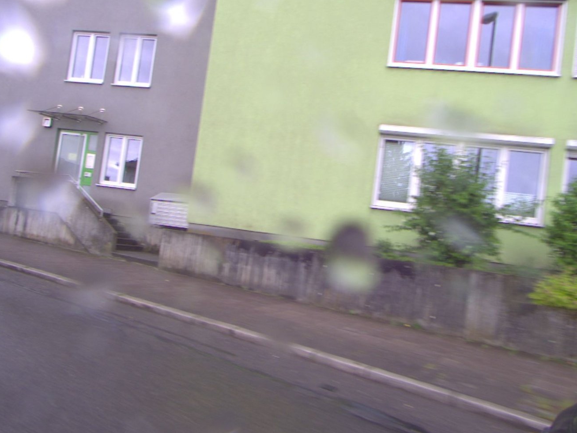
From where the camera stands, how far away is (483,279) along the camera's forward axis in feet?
22.7

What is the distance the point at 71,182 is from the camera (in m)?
14.9

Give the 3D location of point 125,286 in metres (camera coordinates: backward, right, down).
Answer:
(-7.85, -2.89, 1.20)

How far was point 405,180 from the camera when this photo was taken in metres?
10.0

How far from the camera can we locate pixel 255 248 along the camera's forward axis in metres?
9.45

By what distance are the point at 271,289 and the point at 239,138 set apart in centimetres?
379

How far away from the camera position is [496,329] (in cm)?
669

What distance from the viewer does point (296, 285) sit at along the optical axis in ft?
29.0

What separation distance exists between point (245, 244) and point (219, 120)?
3.22 meters

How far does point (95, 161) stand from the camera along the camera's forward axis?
48.0ft

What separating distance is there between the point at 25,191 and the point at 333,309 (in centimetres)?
1069

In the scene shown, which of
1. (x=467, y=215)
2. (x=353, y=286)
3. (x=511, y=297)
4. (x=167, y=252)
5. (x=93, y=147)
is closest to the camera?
(x=511, y=297)

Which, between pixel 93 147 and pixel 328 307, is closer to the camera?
pixel 328 307

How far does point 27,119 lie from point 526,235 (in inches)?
618

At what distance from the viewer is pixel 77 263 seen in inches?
396

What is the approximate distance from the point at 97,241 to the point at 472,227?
31.6ft

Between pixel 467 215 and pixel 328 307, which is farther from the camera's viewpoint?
pixel 328 307

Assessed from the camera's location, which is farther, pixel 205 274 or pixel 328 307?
pixel 205 274

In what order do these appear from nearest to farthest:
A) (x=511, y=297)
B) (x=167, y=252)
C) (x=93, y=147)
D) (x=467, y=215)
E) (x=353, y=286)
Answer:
(x=511, y=297) < (x=467, y=215) < (x=353, y=286) < (x=167, y=252) < (x=93, y=147)

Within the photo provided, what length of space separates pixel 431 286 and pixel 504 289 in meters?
1.16

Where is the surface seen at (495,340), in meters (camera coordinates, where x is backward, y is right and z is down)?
(-6.70, 3.29, 1.89)

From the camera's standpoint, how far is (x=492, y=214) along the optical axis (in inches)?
303

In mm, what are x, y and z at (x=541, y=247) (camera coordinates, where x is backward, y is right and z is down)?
(-9079, 5449, 632)
